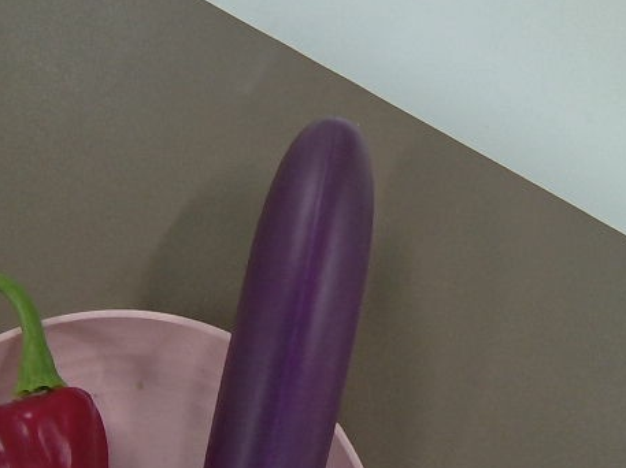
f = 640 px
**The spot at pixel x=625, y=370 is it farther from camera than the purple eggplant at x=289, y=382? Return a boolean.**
True

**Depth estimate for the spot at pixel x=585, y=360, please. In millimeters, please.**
Approximately 267 millimeters.

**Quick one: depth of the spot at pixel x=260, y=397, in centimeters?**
Approximately 19.3 centimeters.

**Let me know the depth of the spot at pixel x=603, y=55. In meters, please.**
Approximately 0.440 meters.

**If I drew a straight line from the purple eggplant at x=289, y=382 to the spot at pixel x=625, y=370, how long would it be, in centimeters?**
Approximately 15.9 centimeters.

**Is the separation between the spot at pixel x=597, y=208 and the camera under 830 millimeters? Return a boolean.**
True

